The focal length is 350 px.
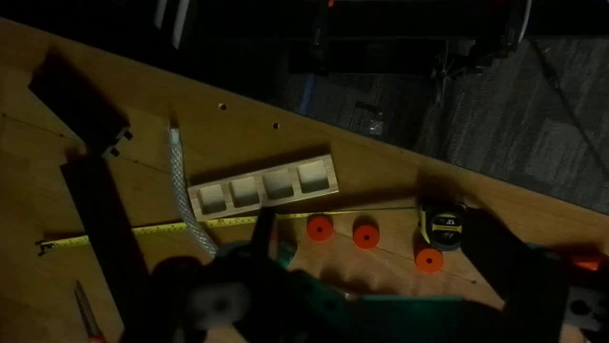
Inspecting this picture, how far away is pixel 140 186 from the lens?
1.813 ft

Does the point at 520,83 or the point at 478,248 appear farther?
the point at 520,83

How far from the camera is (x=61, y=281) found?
0.60 m

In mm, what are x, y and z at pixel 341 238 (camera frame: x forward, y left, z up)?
(506, -50, -95)

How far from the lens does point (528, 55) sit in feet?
4.10

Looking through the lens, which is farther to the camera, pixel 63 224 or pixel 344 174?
pixel 63 224

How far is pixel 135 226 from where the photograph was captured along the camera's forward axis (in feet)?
1.85

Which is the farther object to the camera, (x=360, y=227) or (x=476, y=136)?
(x=476, y=136)

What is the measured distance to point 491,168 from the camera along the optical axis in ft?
4.35

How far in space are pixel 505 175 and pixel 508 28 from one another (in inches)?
41.97

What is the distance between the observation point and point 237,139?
20.20 inches

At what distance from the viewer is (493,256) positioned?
0.14 meters

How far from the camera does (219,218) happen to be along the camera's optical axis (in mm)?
535

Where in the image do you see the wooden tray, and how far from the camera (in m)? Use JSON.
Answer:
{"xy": [332, 174], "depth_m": 0.484}

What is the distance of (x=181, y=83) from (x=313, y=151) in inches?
8.67

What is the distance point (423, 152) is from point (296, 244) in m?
0.98

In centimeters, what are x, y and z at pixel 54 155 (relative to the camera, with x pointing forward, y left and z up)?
(56.7, 40.9, 2.9)

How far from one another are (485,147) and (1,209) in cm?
140.6
